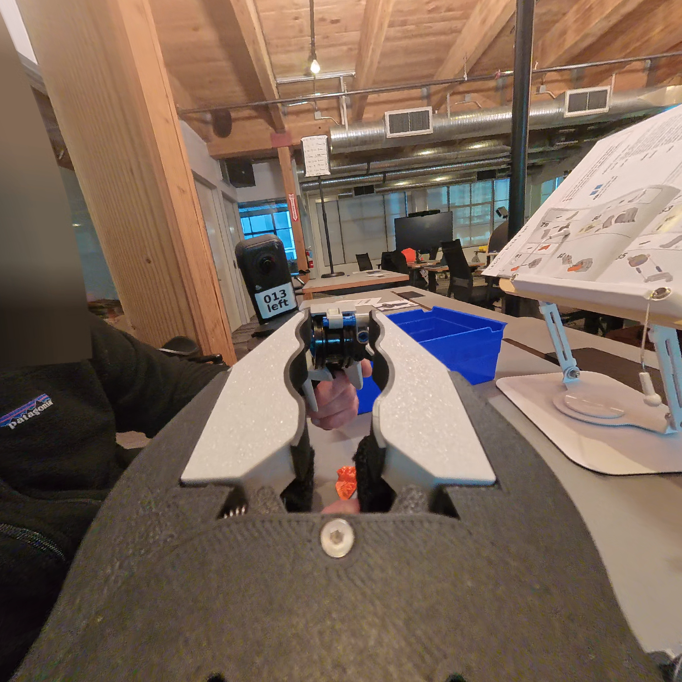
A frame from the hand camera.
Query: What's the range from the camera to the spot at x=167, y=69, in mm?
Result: 3389 mm
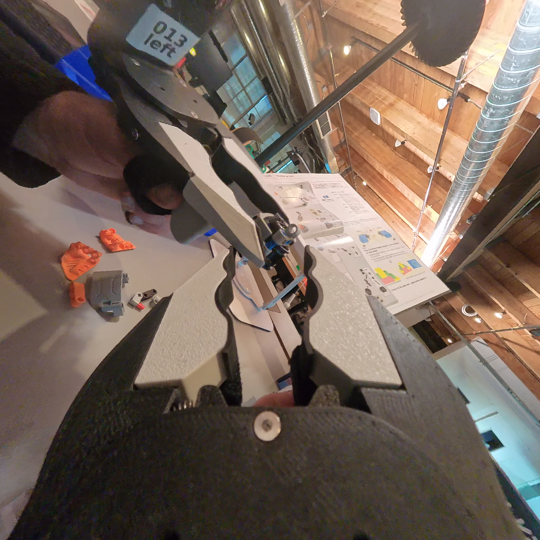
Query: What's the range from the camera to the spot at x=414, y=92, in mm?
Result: 3429 mm
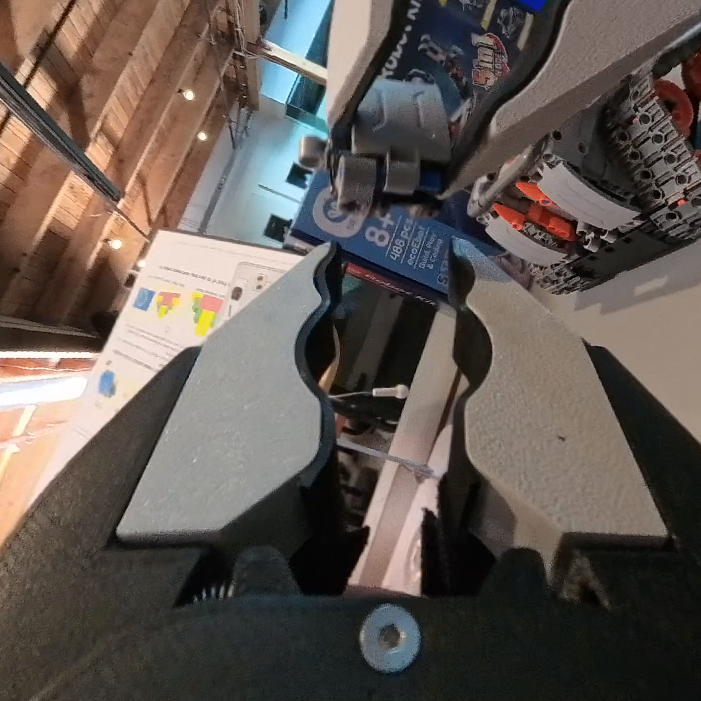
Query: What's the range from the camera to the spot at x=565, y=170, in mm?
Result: 235 mm
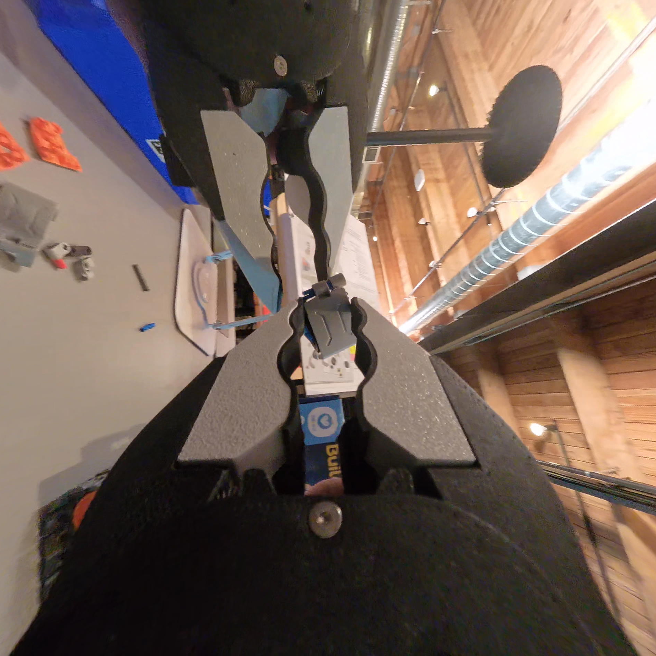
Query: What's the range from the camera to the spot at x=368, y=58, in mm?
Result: 4689 mm
